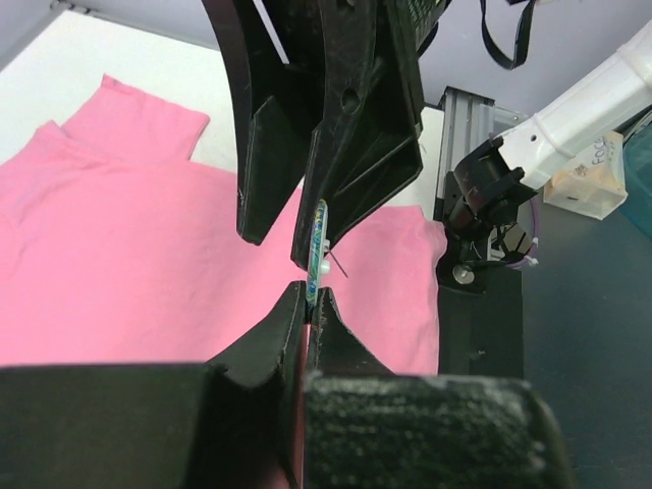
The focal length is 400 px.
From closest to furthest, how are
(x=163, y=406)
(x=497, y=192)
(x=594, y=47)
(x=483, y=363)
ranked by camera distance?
1. (x=163, y=406)
2. (x=497, y=192)
3. (x=483, y=363)
4. (x=594, y=47)

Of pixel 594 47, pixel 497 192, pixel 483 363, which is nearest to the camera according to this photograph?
pixel 497 192

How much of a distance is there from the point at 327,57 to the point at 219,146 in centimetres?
48.1

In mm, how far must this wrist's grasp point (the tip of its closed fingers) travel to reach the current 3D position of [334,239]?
52

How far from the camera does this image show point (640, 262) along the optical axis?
0.601 m

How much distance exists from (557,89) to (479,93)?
5.02 inches

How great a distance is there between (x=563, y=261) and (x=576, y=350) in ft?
0.443

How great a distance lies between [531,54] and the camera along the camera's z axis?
645 mm

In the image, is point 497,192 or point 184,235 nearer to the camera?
point 497,192

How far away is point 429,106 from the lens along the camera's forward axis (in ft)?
2.445

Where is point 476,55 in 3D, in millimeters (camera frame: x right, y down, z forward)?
(257, -327, 670)

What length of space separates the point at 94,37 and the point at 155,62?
0.122 m

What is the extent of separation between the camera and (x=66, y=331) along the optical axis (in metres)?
0.438

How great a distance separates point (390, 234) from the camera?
0.552 metres

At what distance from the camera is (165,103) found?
0.621m

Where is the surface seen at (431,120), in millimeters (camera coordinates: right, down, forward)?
(187, -223, 693)

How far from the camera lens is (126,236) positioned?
19.83 inches

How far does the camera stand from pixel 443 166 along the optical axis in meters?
0.643

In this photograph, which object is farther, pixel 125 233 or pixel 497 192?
pixel 125 233

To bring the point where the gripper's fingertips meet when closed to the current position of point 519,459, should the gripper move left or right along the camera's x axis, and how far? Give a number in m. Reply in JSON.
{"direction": "right", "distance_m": 0.020}

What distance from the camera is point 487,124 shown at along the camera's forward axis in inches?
27.89

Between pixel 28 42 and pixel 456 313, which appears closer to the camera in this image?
pixel 456 313

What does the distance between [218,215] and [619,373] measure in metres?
0.560

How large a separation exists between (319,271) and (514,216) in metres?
0.421

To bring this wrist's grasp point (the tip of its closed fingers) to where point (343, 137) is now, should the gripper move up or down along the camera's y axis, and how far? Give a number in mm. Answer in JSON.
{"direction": "up", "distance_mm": 62}

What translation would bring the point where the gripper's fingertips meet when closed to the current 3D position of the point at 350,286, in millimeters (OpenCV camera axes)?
(39, 31, 362)

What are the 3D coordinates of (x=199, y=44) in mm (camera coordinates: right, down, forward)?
(-225, -370, 718)
